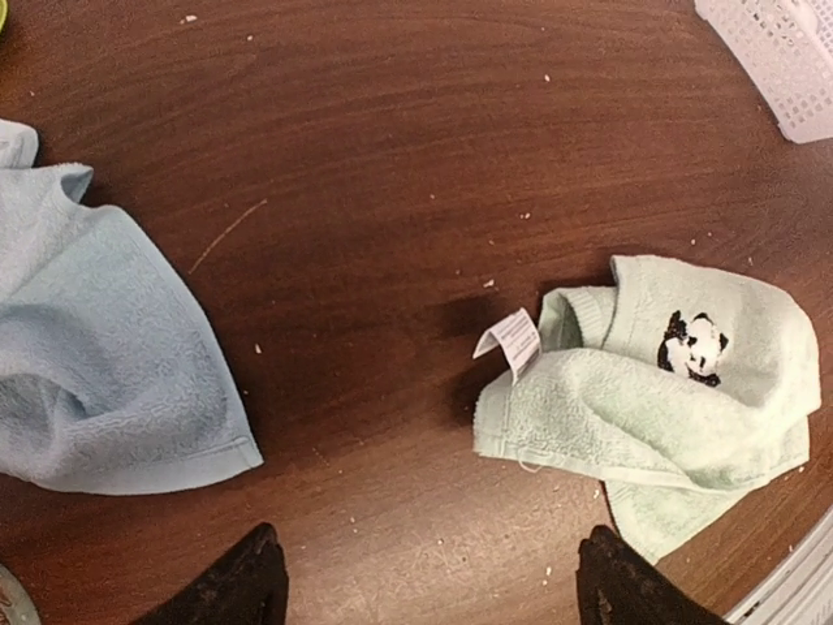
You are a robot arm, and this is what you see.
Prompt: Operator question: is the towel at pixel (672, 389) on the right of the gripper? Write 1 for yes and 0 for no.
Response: 1

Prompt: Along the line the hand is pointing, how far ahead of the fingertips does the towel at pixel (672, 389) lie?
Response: roughly 9.7 centimeters

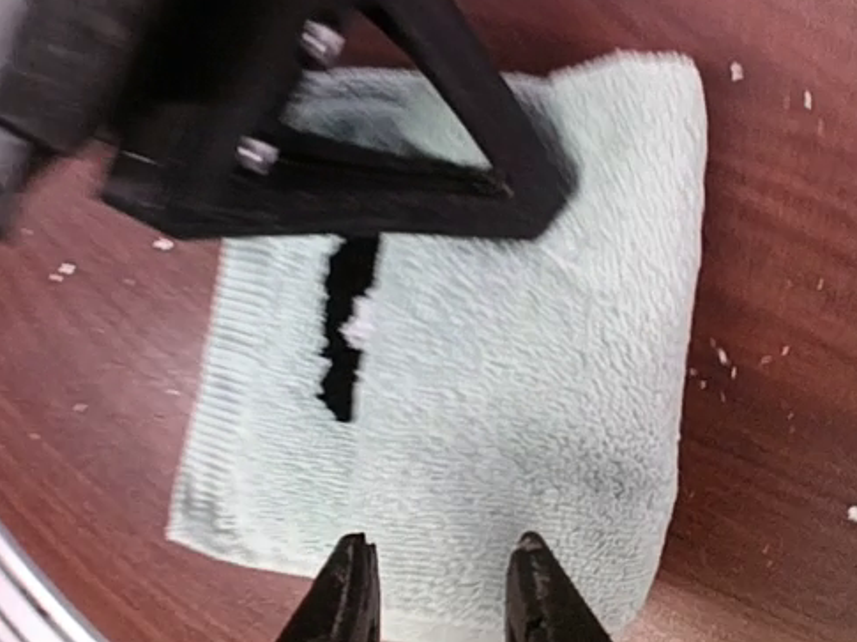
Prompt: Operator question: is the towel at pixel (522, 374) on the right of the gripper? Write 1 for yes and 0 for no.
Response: 1

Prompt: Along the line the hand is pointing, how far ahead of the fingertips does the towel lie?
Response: roughly 4.5 centimeters

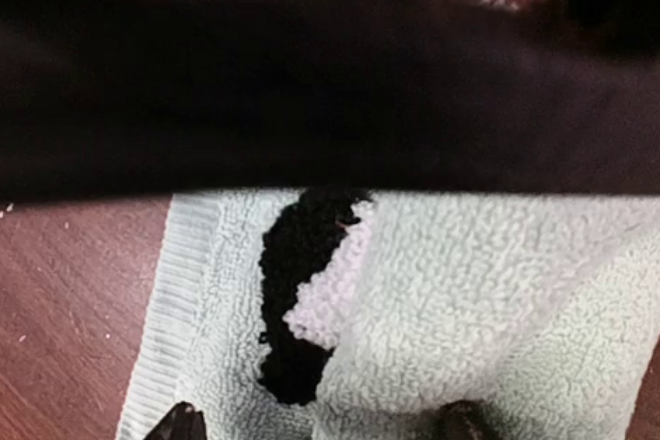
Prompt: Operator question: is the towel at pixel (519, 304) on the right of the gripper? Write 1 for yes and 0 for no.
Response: 1

